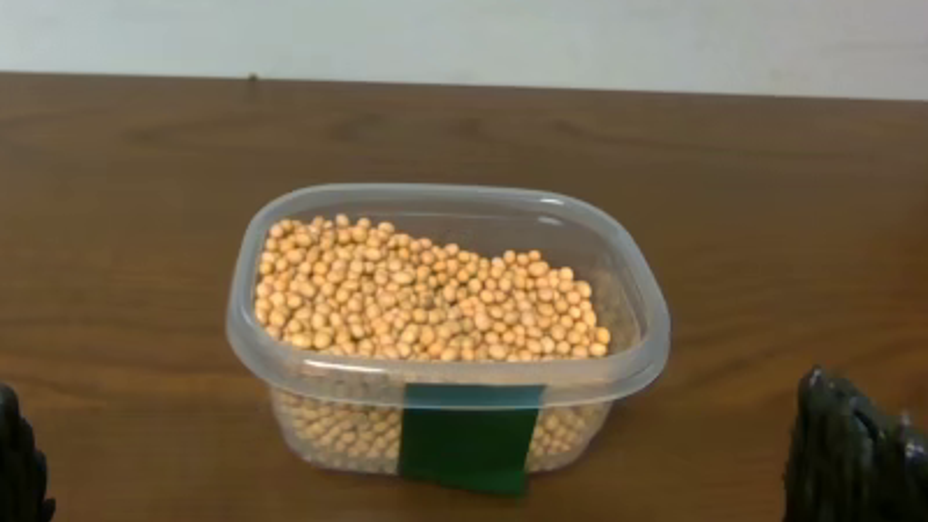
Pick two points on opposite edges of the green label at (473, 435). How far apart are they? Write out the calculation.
Actual size ≈ 4.6 cm
Endpoints: (402, 429), (529, 440)
Apparent size = √((529 − 402)² + (440 − 429)²) = 127 px
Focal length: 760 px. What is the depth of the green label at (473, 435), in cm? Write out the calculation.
Distance = focal length × actual size / apparent size = 760 × 4.6 / 127 = 27.5 cm
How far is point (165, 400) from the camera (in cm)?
31.7
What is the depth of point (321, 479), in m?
0.288
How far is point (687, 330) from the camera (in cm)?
37.3
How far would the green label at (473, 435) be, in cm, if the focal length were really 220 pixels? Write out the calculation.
Distance = focal length × actual size / apparent size = 220 × 4.6 / 127 = 8.0 cm
